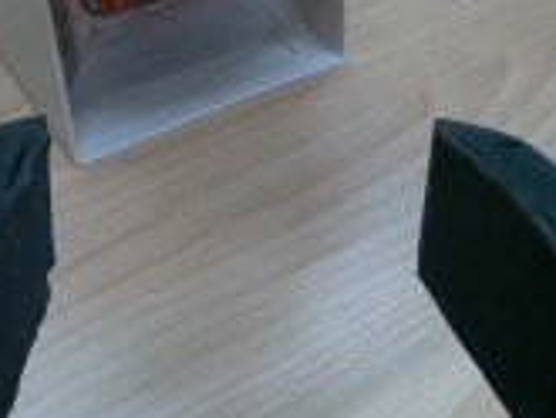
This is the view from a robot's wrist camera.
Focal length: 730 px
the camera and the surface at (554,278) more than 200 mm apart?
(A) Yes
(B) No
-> (B) No
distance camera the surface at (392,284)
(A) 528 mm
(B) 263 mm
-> (B) 263 mm
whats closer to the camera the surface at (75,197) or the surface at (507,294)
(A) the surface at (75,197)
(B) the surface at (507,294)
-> (B) the surface at (507,294)
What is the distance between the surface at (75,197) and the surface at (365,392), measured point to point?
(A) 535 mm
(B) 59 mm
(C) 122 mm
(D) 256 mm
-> (C) 122 mm
